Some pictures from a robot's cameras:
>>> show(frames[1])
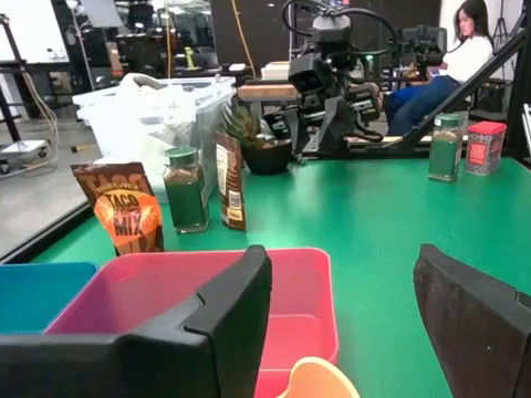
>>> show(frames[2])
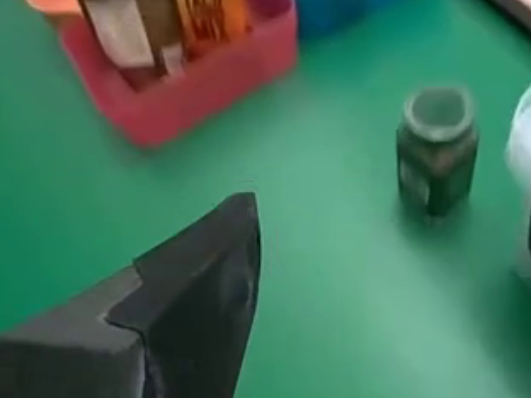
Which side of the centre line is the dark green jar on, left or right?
Right

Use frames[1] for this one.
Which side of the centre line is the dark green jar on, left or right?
Left

